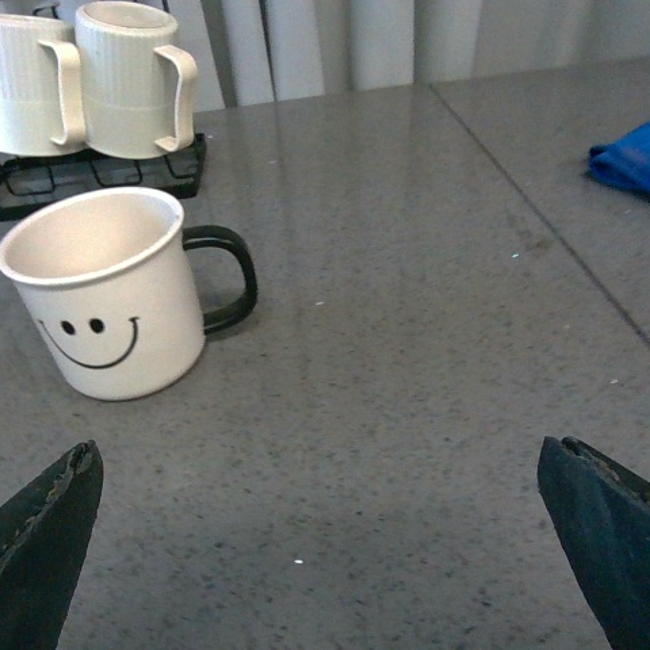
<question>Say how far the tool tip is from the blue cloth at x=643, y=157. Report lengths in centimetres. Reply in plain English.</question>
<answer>Approximately 40.8 cm.</answer>
